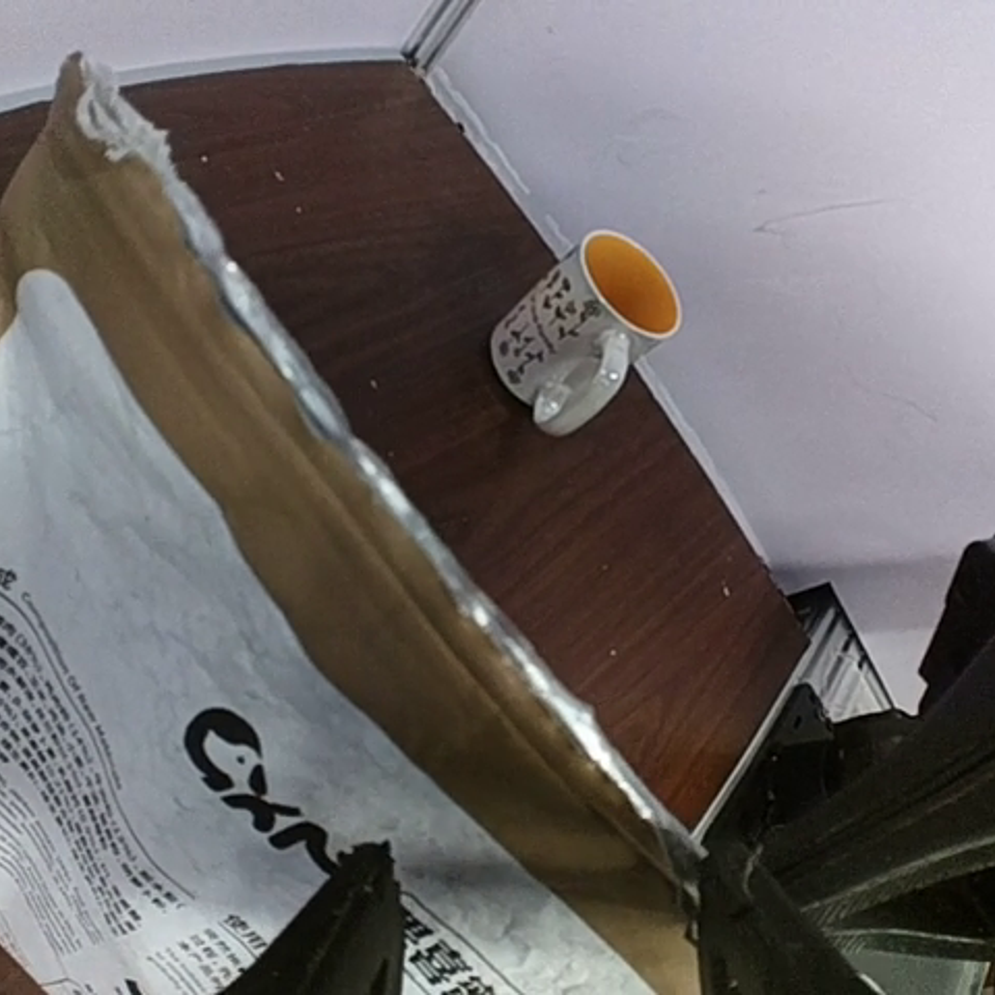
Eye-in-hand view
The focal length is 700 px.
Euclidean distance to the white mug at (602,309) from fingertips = 37.8 centimetres
